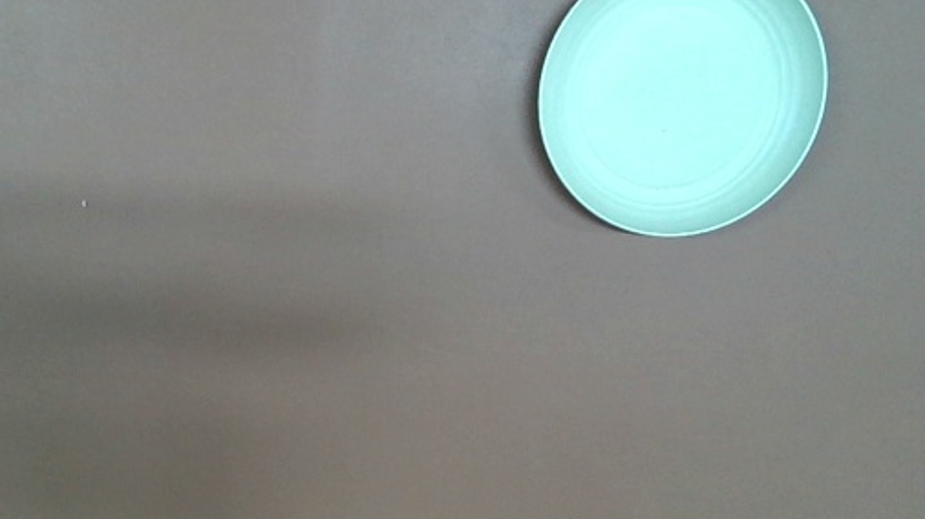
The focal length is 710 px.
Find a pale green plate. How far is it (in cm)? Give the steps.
Location: (684, 75)
Endpoints: (540, 90), (825, 90)
Apparent span = 825 - 540 = 285 px
Actual span ≈ 22.6 cm
Distance from the camera = focal length × actual span / apparent span = 710 × 22.6 / 285 = 56.3 cm
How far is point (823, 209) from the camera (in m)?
0.594
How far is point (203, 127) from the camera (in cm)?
61.2
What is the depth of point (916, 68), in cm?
56.3
